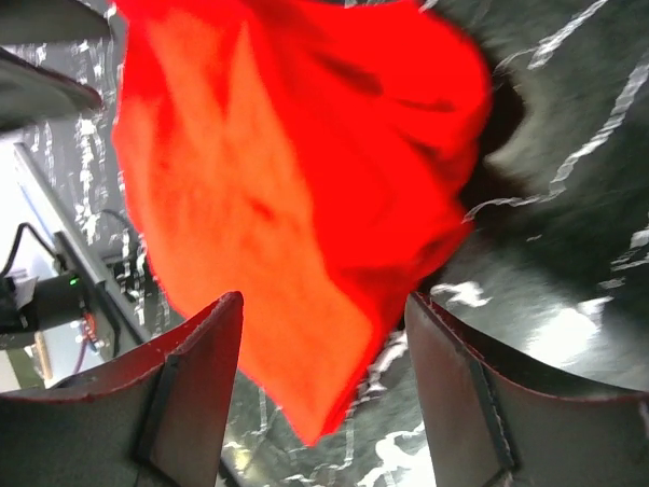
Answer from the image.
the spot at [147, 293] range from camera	422 mm.
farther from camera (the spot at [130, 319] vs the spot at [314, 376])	The spot at [130, 319].
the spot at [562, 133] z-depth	141 mm.
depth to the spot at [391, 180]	153 mm.
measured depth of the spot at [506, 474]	68 mm.
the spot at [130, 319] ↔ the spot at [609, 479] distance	497 mm.
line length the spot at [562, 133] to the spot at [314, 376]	150 mm.
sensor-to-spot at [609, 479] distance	48 mm.
